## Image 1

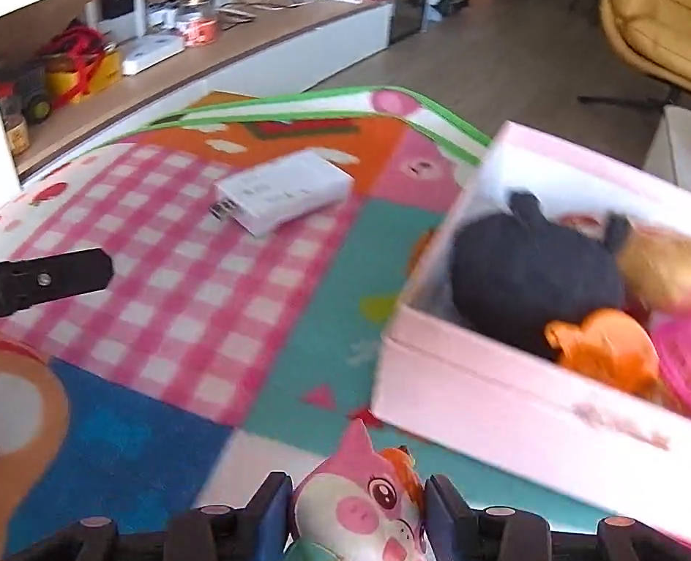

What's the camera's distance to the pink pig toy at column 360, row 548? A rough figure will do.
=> 11 centimeters
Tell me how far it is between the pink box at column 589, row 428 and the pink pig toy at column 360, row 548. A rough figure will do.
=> 12 centimeters
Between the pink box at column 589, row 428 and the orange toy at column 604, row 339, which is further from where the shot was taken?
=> the orange toy
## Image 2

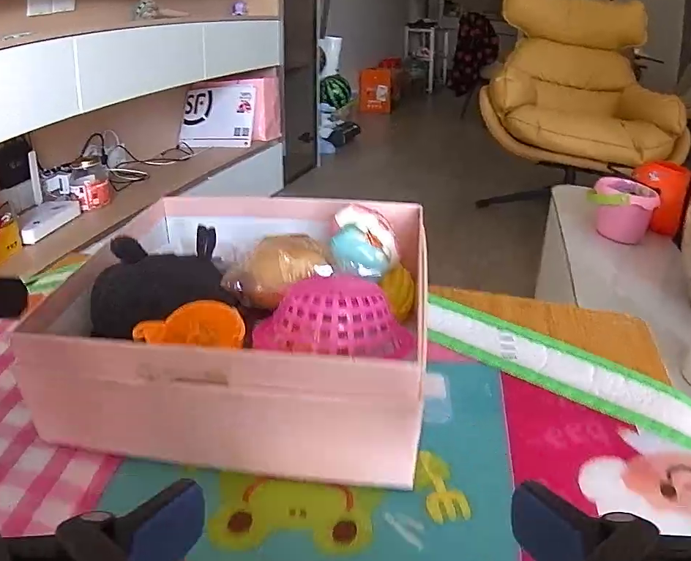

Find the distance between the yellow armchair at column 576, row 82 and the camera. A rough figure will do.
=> 202 centimeters
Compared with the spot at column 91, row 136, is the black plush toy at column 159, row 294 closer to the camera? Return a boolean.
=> true
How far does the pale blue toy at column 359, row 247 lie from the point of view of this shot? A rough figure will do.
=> 32 centimeters
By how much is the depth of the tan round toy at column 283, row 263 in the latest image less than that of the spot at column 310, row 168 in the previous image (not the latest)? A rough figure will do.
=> 6 centimeters
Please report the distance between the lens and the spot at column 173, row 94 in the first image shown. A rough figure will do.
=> 123 centimeters
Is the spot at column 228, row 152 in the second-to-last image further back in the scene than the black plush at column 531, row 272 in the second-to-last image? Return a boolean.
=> true
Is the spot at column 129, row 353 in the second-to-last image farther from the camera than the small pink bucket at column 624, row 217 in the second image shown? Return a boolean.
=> false
